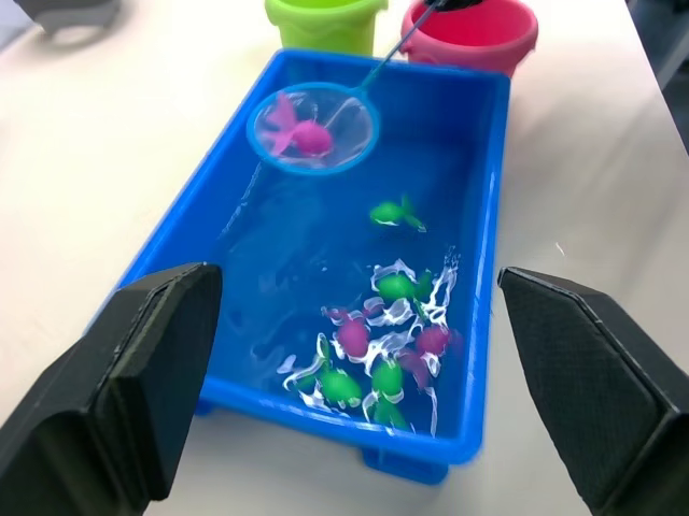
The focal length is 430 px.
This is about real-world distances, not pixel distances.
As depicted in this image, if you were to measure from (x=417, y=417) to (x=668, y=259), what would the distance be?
239mm

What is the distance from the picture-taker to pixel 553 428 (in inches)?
3.07

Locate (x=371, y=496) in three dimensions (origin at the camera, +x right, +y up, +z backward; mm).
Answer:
(16, -127, -222)

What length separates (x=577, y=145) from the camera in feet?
1.316

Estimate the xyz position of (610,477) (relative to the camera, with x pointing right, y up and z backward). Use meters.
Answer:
(0.041, -0.034, -0.064)

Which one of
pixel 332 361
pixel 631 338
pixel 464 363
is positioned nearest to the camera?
pixel 631 338

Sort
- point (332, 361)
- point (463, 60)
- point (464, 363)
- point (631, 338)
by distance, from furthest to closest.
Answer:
point (463, 60), point (332, 361), point (464, 363), point (631, 338)

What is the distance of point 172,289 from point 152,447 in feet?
0.083

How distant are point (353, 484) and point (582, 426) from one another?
0.184 meters

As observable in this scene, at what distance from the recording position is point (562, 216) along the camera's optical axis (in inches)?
13.62

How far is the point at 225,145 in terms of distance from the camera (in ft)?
0.940

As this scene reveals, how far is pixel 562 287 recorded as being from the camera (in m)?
0.080

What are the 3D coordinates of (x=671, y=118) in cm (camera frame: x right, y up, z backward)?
(33.2, 13.9, -41.9)

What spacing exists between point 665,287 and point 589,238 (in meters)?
0.062

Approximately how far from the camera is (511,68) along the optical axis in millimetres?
371

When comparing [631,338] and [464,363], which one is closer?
[631,338]

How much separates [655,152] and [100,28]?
72.2 cm

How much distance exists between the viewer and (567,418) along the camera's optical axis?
74 mm

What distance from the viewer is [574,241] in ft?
1.082

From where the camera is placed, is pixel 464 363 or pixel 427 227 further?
pixel 427 227

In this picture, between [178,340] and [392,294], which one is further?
[392,294]

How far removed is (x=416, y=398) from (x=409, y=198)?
159 mm

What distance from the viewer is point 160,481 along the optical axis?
0.218ft
